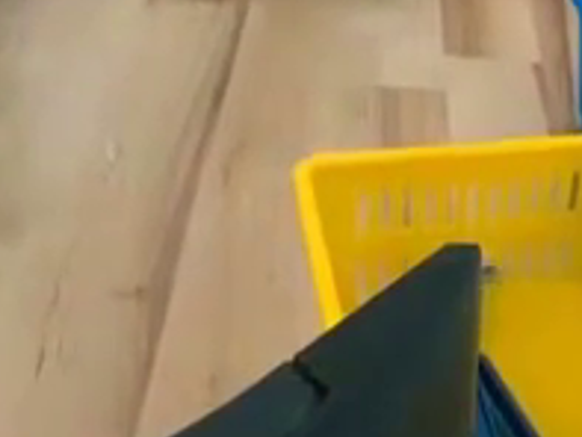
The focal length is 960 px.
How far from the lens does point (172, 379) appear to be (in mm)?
301

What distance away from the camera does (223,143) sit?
38.5 centimetres

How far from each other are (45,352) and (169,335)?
34 millimetres

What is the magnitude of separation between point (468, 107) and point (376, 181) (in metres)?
0.130

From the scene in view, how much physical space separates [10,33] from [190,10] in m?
0.075

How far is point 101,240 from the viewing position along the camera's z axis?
1.130ft

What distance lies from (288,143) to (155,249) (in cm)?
7.3

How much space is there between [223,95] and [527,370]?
0.178m

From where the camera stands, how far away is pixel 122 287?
0.328 meters

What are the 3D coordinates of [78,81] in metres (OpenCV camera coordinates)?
(-0.082, -0.056, 0.414)

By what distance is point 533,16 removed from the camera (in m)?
0.467

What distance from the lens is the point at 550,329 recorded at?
30.6 centimetres

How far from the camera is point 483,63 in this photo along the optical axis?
433mm

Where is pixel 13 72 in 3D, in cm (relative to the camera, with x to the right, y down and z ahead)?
(-10.6, -5.9, 41.6)

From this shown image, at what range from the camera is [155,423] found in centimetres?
29.0

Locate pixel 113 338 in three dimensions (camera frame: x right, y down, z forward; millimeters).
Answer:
(-49, 35, 313)

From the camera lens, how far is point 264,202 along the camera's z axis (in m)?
0.358

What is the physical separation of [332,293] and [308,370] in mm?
171
